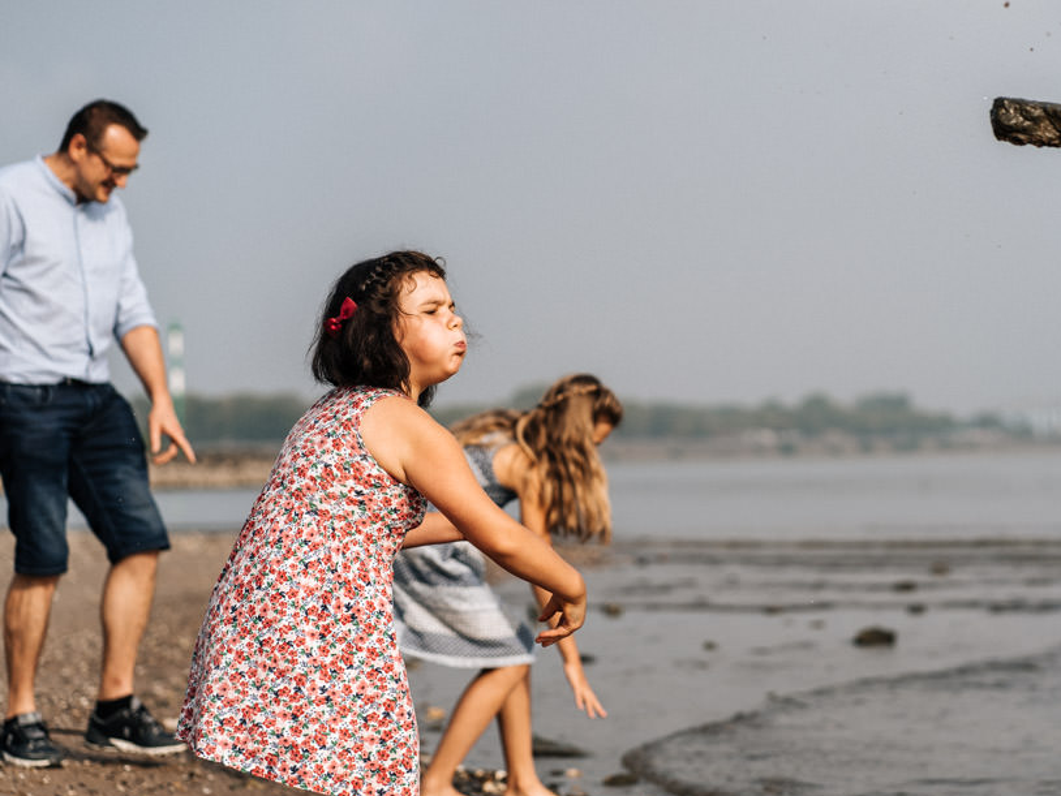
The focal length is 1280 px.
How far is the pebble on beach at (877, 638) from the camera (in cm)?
1075.0
